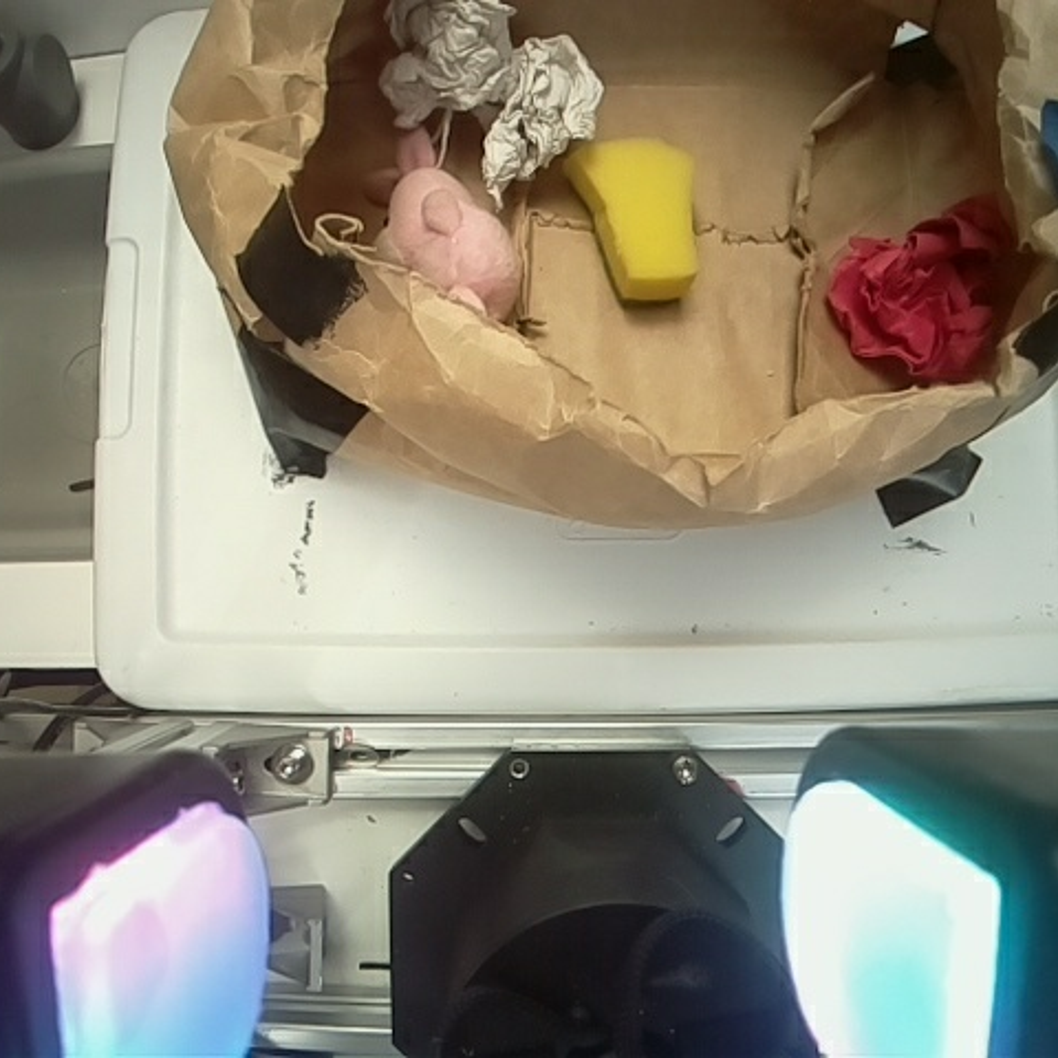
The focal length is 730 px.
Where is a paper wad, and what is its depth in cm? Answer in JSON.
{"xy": [490, 78], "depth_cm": 23.2}
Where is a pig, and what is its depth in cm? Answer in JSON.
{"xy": [444, 232], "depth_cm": 22.8}
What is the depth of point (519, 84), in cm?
23.6
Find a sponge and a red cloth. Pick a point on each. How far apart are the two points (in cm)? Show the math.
Sponge: pixel (640, 217), depth ≈ 24.3 cm
Red cloth: pixel (913, 296), depth ≈ 24.0 cm
Gap in the image plane ≈ 9.7 cm
Depth gap = 24.3 − 24.0 = 0.3 cm
Total distance = √(gap in the image plane² + depth gap²) = √(9.7² + 0.3²) = 9.7 cm
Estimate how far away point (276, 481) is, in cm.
27.4
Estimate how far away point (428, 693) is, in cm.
26.6
